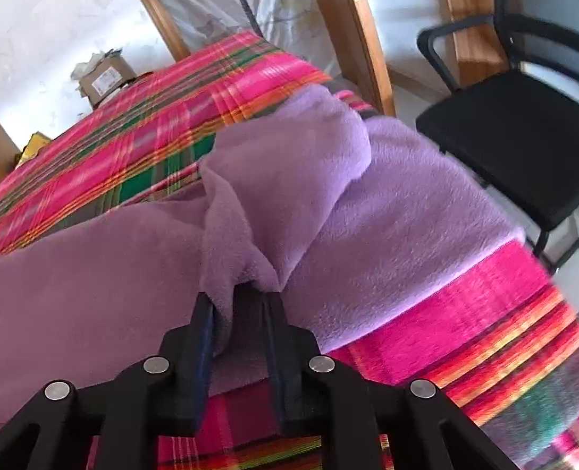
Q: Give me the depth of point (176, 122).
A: approximately 33.6 cm
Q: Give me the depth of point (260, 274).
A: approximately 12.6 cm
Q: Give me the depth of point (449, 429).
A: approximately 6.1 cm
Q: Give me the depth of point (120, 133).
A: approximately 39.7 cm
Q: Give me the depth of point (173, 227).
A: approximately 17.0 cm
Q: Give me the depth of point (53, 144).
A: approximately 57.1 cm
